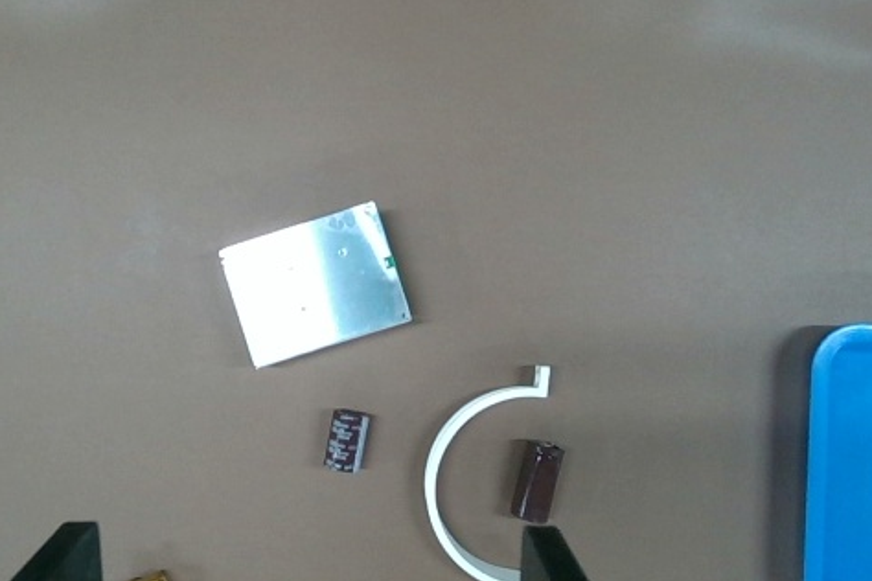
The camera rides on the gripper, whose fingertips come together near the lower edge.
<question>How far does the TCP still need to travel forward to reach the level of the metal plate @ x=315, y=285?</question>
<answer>0.404 m</answer>
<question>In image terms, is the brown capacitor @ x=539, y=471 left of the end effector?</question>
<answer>No</answer>
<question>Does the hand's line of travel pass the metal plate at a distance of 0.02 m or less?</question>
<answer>No</answer>
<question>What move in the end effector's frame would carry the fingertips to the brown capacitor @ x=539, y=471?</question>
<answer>0.156 m to the right, 0.113 m down, 0.393 m forward</answer>
